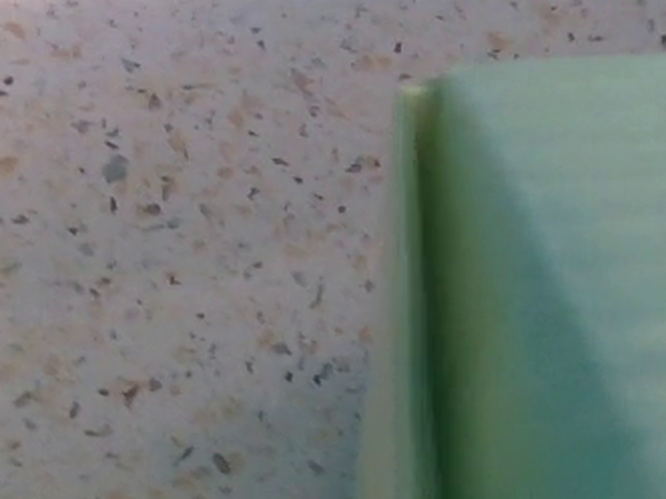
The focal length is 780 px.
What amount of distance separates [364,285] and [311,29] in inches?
2.02

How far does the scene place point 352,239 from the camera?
0.141m

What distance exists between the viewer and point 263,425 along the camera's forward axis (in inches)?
5.15

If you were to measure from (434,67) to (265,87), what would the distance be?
3.3 centimetres

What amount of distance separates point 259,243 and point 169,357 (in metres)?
0.025

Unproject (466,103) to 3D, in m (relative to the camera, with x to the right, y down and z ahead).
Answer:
(0.026, -0.028, 0.149)

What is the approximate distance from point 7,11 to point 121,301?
2.31 inches

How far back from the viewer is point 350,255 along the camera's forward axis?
14.0cm

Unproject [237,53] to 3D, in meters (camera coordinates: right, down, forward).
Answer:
(-0.018, -0.037, 0.148)

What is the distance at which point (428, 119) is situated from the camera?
147 millimetres

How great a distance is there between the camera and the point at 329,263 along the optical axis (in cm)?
13.9

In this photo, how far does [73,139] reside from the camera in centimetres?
14.0

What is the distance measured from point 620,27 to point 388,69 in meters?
0.051

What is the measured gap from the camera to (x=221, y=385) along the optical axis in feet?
0.432

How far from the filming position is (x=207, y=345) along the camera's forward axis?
0.133 meters

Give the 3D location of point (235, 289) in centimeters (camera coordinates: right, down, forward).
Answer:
(-1.7, 0.7, 13.6)

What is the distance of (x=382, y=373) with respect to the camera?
12.8 cm
